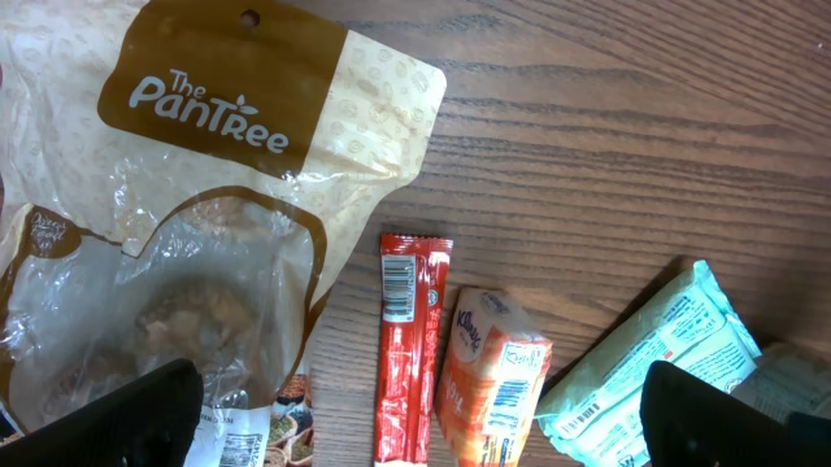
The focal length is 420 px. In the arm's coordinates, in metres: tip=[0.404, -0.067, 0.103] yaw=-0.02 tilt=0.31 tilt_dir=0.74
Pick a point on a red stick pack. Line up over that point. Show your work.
Red stick pack: pixel (413, 254)
Spot straight below the gripper: (361, 250)
Offset right in the image ≈ 0.023 m
Offset up in the image ≈ -0.001 m
Image right, in the arm's axes = (cos(yaw), sin(yaw)) = (cos(-0.02), sin(-0.02)) = (1.000, -0.020)
Image up, in the arm's axes = (-sin(yaw), cos(yaw)) = (0.020, 1.000)
Move = offset right · image right + offset up · image up = 0.023 · (1.000, -0.020) + (-0.001) · (0.020, 1.000) = (0.023, -0.001) m
Goal = tip + move = (0.404, -0.067) + (0.023, -0.001) = (0.427, -0.068) m
Length of the move = √(0.023² + (-0.001)²) = 0.023 m
Lined up before moving (within 0.02 m)? 0.023 ≥ 0.02, so no
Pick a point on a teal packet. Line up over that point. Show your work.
Teal packet: pixel (684, 331)
Spot straight below the gripper: (361, 250)
Offset right in the image ≈ 0.169 m
Offset up in the image ≈ -0.047 m
Image right, in the arm's axes = (cos(yaw), sin(yaw)) = (cos(-0.02), sin(-0.02)) = (1.000, -0.020)
Image up, in the arm's axes = (-sin(yaw), cos(yaw)) = (0.020, 1.000)
Move = offset right · image right + offset up · image up = 0.169 · (1.000, -0.020) + (-0.047) · (0.020, 1.000) = (0.168, -0.050) m
Goal = tip + move = (0.404, -0.067) + (0.168, -0.050) = (0.572, -0.117) m
Length of the move = √(0.168² + (-0.050)²) = 0.175 m
Lined up before moving (within 0.02 m)? 0.175 ≥ 0.02, so no
